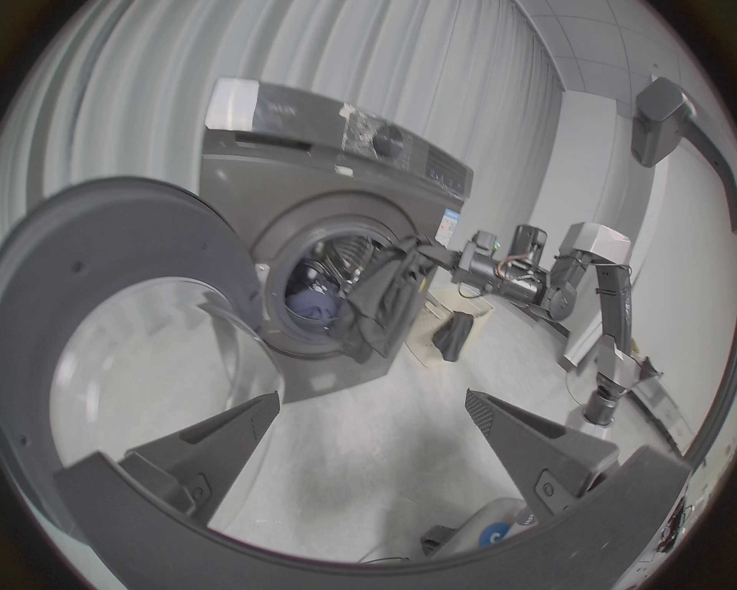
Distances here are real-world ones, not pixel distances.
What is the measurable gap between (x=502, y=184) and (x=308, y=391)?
6.234ft

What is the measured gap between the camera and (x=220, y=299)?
8.53 inches

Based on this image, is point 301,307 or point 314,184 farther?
point 301,307

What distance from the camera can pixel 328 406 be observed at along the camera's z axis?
65.2 centimetres

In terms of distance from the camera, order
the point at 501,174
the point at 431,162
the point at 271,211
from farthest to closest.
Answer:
the point at 501,174 → the point at 431,162 → the point at 271,211

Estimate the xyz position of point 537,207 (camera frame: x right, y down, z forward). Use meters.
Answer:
(1.962, -0.988, 1.753)

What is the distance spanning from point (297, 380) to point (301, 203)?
19.33 inches

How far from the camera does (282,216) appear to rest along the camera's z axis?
31.2 centimetres

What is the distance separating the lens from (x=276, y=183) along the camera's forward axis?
27.0 centimetres

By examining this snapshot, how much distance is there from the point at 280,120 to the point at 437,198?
359mm

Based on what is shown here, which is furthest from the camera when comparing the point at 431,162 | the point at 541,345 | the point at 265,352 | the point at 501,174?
the point at 541,345

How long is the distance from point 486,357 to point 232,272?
4.522 ft

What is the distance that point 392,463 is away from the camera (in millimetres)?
520

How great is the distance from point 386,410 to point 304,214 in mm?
717

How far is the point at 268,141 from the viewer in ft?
0.754

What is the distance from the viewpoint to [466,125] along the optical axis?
2.859ft

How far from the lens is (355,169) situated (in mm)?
312

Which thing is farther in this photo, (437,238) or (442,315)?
(442,315)

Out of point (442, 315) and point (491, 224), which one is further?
point (491, 224)

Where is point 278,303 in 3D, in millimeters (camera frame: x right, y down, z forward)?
(-188, 21, 394)

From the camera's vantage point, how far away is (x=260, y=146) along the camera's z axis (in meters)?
0.228

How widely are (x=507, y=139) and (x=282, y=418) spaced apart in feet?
6.948

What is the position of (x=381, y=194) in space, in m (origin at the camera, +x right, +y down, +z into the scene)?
(0.026, -0.192, 0.363)
